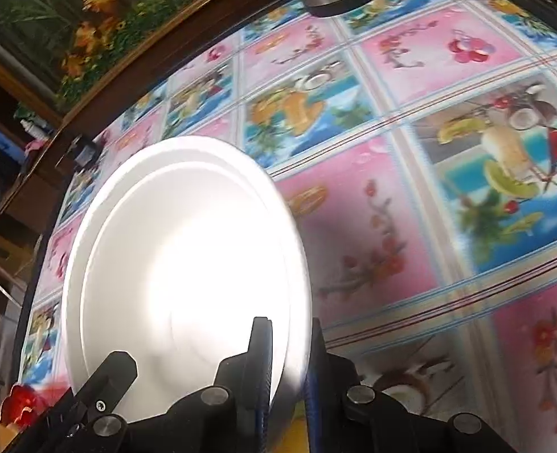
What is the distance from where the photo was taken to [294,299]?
0.327ft

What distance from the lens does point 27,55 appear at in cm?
109.3

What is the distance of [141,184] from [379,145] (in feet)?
0.544

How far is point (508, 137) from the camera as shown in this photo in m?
0.187

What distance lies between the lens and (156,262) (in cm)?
18.1

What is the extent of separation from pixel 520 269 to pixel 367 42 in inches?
10.96

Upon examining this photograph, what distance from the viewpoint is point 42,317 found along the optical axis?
1.375 ft

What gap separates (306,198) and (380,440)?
0.673ft

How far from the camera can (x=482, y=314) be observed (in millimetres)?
151

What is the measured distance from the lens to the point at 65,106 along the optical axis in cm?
128.6

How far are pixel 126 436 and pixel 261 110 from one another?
1.098 feet

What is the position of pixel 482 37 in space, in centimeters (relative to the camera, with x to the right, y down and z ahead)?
(18.1, -17.0, 24.1)

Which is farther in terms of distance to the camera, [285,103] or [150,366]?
[285,103]

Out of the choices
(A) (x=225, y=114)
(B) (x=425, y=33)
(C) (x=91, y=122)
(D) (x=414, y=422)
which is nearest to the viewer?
(D) (x=414, y=422)

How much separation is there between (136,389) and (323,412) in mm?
132

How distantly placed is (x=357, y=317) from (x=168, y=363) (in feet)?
0.352

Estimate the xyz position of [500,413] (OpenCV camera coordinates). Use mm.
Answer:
(102, 85, 120)

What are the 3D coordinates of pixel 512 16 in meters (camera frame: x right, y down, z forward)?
(0.222, -0.203, 0.234)

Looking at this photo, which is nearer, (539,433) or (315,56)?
(539,433)

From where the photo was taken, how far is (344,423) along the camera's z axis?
7.2cm

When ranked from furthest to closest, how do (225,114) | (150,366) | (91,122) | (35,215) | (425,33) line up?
(35,215) > (91,122) > (225,114) > (425,33) > (150,366)

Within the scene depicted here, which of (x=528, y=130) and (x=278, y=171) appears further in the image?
(x=278, y=171)

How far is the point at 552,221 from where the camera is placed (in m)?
0.149
